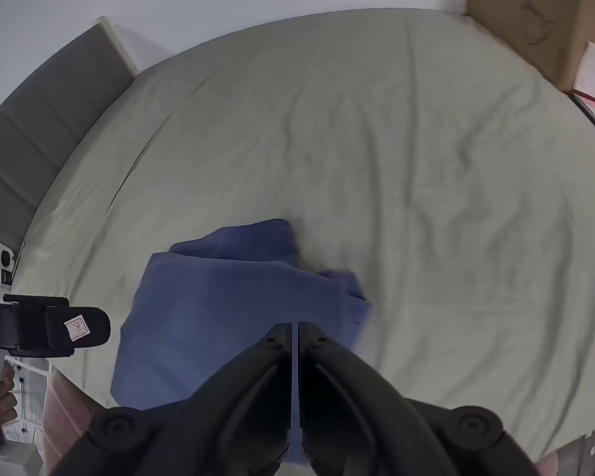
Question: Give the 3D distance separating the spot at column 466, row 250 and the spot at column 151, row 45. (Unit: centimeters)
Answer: Roughly 135.4cm.

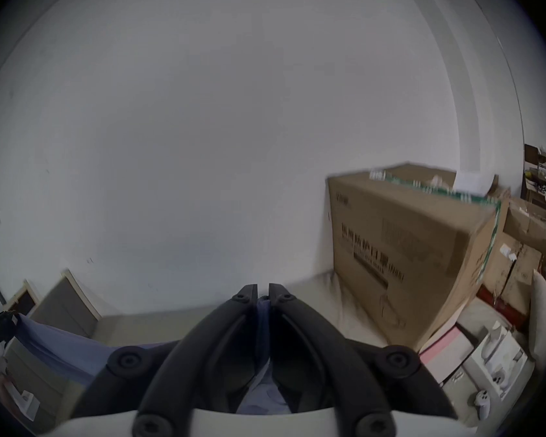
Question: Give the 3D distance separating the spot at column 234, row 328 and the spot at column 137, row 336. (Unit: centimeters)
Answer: Roughly 101.6cm.

